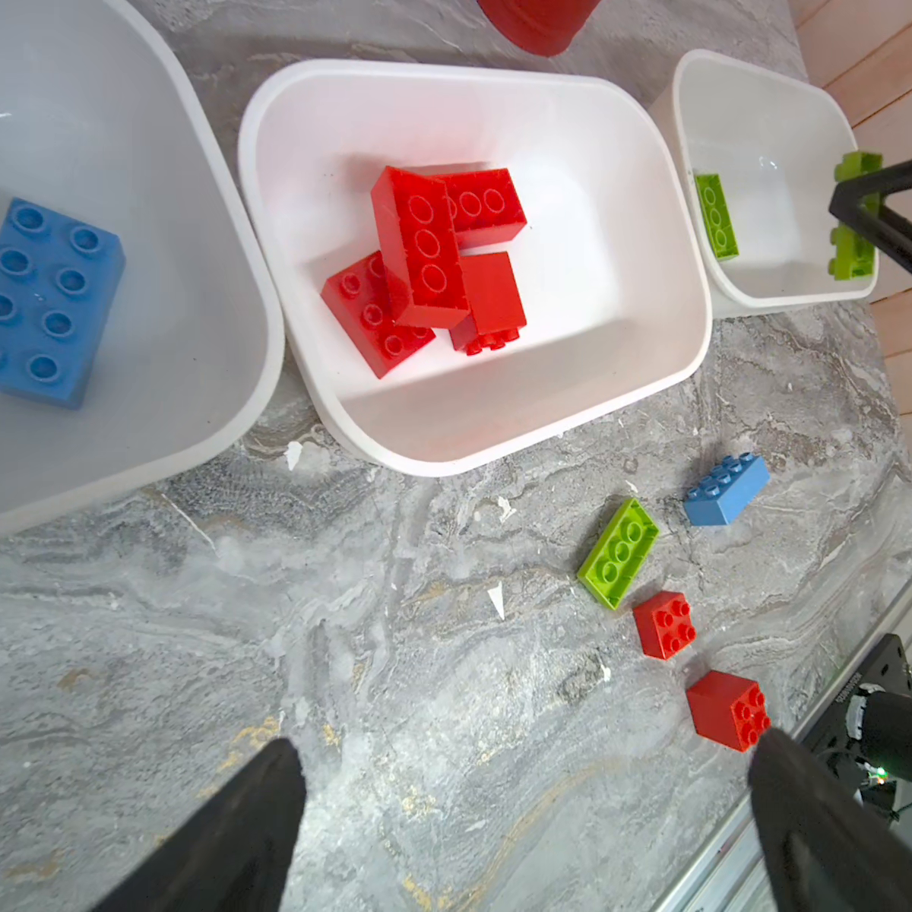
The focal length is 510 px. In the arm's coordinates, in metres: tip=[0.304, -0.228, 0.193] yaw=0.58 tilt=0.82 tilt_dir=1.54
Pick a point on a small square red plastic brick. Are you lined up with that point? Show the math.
Small square red plastic brick: at (664, 615)
Where the gripper would land if lowered vertically: (334, 638)
Offset right in the picture ≈ 0.197 m
Offset up in the picture ≈ 0.000 m
Picture right, in the arm's axes = (cos(yaw), sin(yaw)) = (cos(0.58), sin(0.58)) = (0.836, 0.548)
Picture up, in the arm's axes = (-sin(yaw), cos(yaw)) = (-0.548, 0.836)
Move = offset right × picture right + offset up × picture up = 0.197 × (0.836, 0.548) + 0.000 × (-0.548, 0.836) = (0.165, 0.108) m
Goal = tip + move = (0.304, -0.228) + (0.165, 0.108) = (0.469, -0.120) m
Length of the move = √(0.165² + 0.108²) = 0.197 m
Lined up (within 0.02 m)? 0.197 ≥ 0.02, so no
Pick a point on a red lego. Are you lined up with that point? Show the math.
Red lego: at (355, 292)
Where the gripper would land if lowered vertically: (334, 638)
Offset right in the picture ≈ -0.005 m, ignoring height (the point only appears right of the landing spot because of the viewpoint)
Offset up in the picture ≈ 0.149 m
Picture right, in the arm's axes = (cos(yaw), sin(yaw)) = (cos(0.58), sin(0.58)) = (0.836, 0.548)
Picture up, in the arm's axes = (-sin(yaw), cos(yaw)) = (-0.548, 0.836)
Move = offset right × picture right + offset up × picture up = -0.005 × (0.836, 0.548) + 0.149 × (-0.548, 0.836) = (-0.086, 0.122) m
Goal = tip + move = (0.304, -0.228) + (-0.086, 0.122) = (0.218, -0.106) m
Length of the move = √((-0.086)² + 0.122²) = 0.149 m
Lined up (within 0.02 m)? 0.149 ≥ 0.02, so no
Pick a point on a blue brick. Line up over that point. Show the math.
Blue brick: at (56, 264)
Where the gripper would land if lowered vertically: (334, 638)
Offset right in the picture ≈ -0.109 m
Offset up in the picture ≈ 0.135 m
Picture right, in the arm's axes = (cos(yaw), sin(yaw)) = (cos(0.58), sin(0.58)) = (0.836, 0.548)
Picture up, in the arm's axes = (-sin(yaw), cos(yaw)) = (-0.548, 0.836)
Move = offset right × picture right + offset up × picture up = -0.109 × (0.836, 0.548) + 0.135 × (-0.548, 0.836) = (-0.165, 0.053) m
Goal = tip + move = (0.304, -0.228) + (-0.165, 0.053) = (0.139, -0.175) m
Length of the move = √((-0.165)² + 0.053²) = 0.173 m
Already lined up (within 0.02 m)? 0.173 ≥ 0.02, so no
